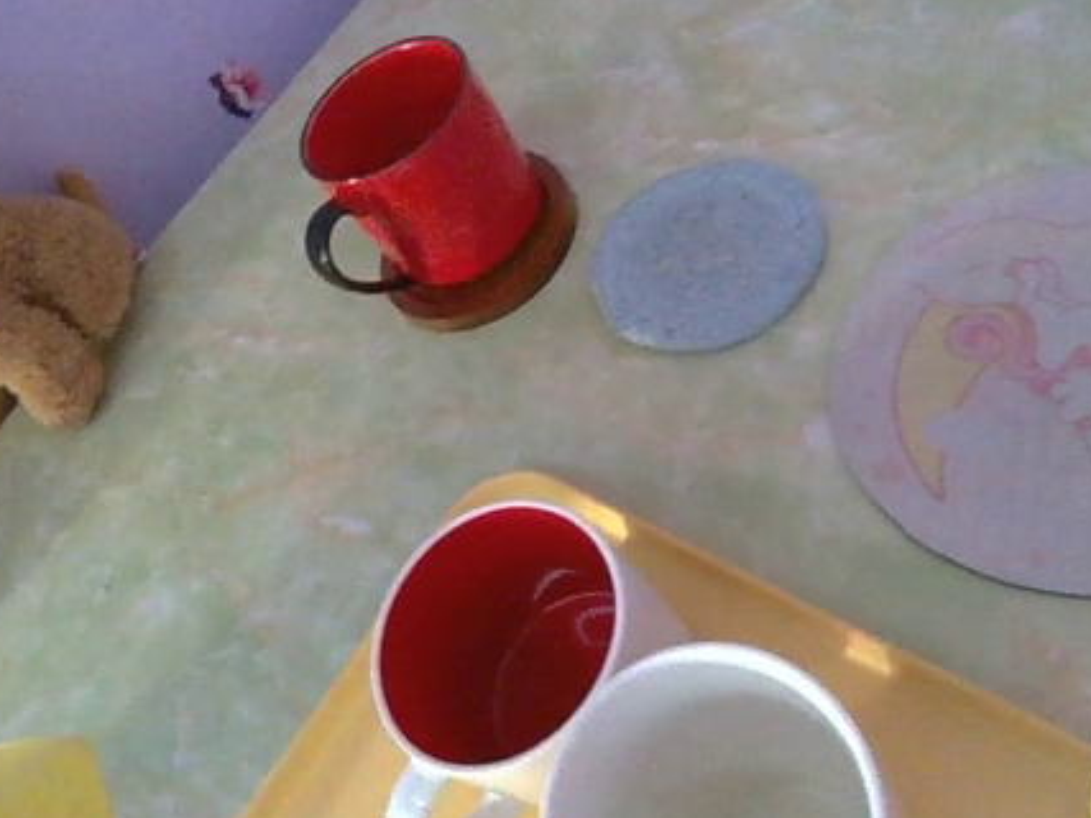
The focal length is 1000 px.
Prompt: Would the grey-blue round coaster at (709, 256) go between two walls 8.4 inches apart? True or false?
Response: true

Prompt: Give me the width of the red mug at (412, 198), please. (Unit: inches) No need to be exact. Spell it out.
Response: four inches

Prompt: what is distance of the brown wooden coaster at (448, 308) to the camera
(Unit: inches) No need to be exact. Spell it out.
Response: nineteen inches

